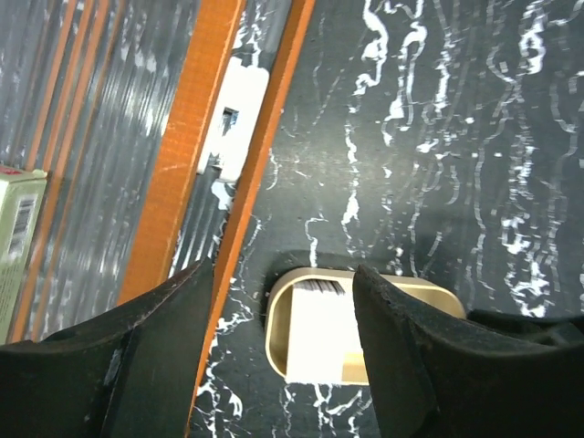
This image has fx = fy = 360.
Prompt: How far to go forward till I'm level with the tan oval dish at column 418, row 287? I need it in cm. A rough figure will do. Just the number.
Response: 9

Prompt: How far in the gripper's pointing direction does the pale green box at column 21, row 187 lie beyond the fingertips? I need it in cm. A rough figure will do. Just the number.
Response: 14

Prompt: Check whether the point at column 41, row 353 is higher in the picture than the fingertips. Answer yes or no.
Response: no

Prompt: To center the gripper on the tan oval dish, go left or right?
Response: right

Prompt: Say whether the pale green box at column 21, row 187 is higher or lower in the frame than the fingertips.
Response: higher

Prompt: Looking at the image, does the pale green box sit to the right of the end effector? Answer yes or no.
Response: no

